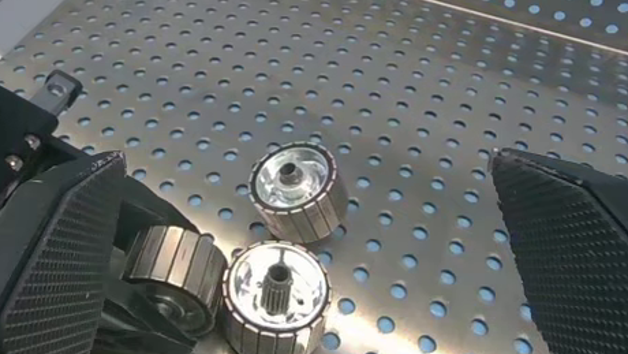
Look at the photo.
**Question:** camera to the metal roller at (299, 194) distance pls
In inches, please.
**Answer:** 9

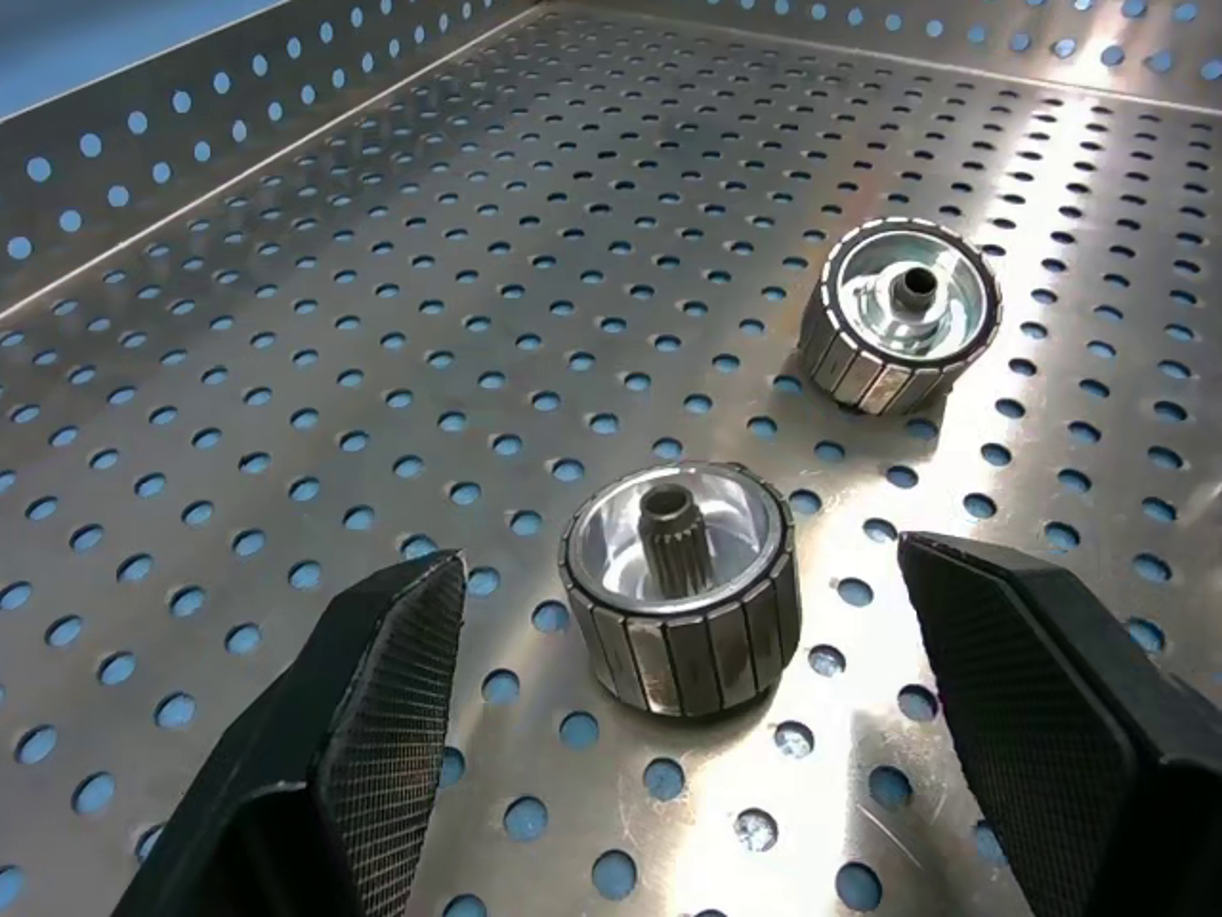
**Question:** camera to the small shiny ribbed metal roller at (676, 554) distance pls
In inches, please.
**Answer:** 4

